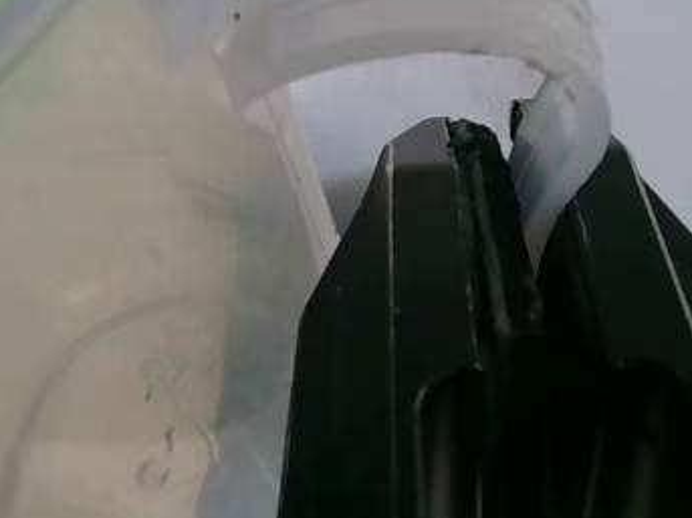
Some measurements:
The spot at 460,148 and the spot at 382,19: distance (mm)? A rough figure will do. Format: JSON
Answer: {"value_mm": 15}
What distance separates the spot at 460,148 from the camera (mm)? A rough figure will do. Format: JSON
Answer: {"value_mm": 73}
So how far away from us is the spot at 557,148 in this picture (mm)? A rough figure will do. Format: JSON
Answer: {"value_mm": 66}
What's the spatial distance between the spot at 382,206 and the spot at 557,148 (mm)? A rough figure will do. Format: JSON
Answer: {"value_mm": 16}
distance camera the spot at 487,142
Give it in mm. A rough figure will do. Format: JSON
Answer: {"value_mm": 74}
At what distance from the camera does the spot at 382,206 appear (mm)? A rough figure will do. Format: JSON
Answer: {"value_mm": 69}
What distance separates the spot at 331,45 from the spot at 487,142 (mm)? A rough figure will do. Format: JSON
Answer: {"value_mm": 18}
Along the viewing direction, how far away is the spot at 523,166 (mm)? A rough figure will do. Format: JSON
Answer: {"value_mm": 70}
